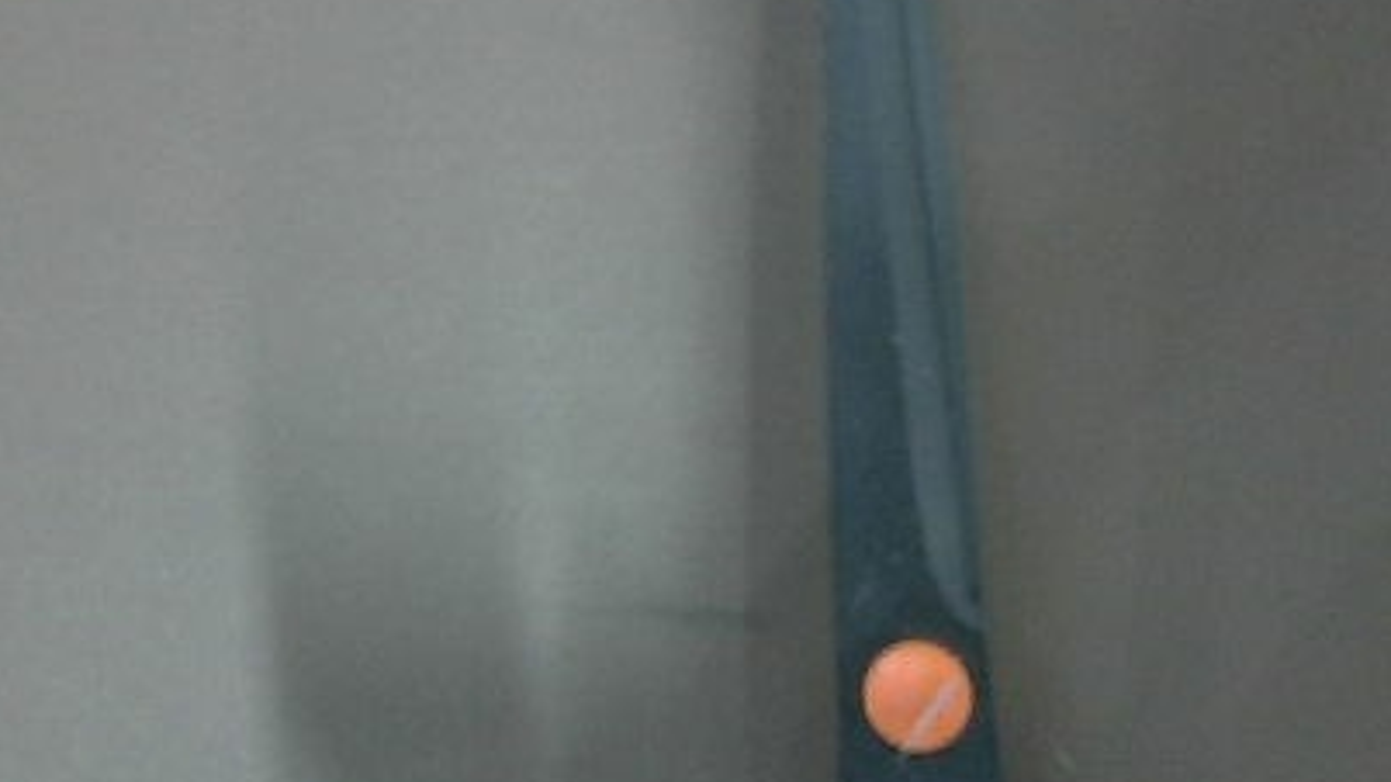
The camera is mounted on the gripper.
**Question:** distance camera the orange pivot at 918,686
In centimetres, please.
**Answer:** 14.9cm

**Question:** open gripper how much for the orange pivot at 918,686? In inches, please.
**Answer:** 0.4in

